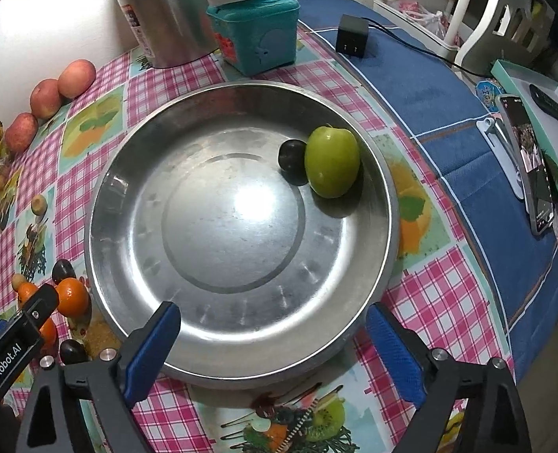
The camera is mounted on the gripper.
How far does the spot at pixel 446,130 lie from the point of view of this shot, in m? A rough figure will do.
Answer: 0.20 meters
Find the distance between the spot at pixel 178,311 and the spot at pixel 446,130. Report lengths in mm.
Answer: 294 millimeters
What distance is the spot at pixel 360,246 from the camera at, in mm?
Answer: 159 millimeters
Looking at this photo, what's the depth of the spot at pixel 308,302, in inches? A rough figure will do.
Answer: 6 inches
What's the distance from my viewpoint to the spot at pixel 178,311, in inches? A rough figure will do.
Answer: 4 inches
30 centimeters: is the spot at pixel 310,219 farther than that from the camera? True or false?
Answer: false
